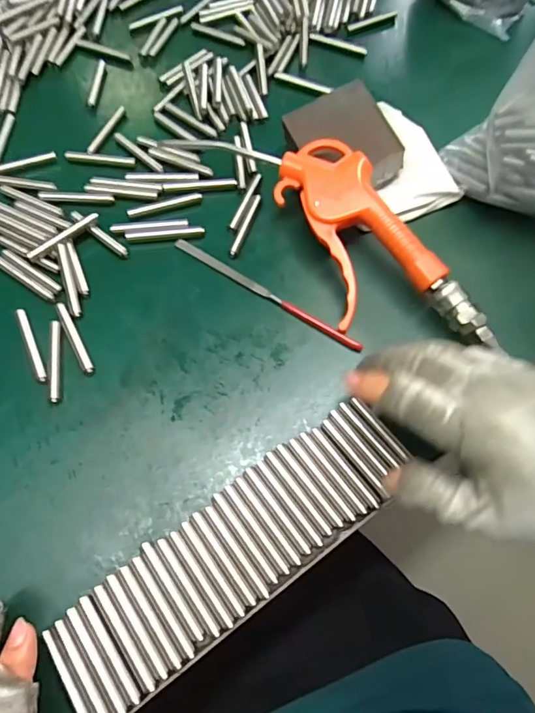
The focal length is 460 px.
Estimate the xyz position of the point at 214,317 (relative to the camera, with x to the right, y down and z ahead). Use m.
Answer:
(-0.037, -0.027, 0.327)

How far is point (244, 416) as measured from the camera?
29.8 centimetres

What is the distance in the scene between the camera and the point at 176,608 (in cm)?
24.7

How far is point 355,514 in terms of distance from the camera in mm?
267

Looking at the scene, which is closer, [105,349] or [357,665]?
[105,349]

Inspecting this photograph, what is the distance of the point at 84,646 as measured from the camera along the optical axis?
0.240 m

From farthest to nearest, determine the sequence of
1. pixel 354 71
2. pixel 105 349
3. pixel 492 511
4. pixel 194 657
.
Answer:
1. pixel 354 71
2. pixel 105 349
3. pixel 194 657
4. pixel 492 511

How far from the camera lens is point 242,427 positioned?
11.57 inches

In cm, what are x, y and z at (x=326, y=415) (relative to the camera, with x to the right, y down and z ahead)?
(3.7, 3.7, 29.3)

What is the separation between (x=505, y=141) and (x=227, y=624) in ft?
1.165

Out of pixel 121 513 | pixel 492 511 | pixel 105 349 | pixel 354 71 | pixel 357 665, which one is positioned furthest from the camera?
pixel 354 71

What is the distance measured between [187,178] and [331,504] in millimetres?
274

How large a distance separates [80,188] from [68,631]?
0.311 meters

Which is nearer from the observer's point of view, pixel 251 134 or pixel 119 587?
pixel 119 587

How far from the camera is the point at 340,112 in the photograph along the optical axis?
0.368 m

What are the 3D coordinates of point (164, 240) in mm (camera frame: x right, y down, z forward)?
(-79, -89, 354)

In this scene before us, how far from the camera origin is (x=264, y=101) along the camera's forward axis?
417mm

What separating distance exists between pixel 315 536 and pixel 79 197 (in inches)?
12.08

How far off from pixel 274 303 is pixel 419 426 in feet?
0.483

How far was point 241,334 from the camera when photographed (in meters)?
0.323

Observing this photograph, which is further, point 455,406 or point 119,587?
point 119,587

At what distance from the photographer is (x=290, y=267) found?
1.154 ft

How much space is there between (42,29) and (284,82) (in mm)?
240
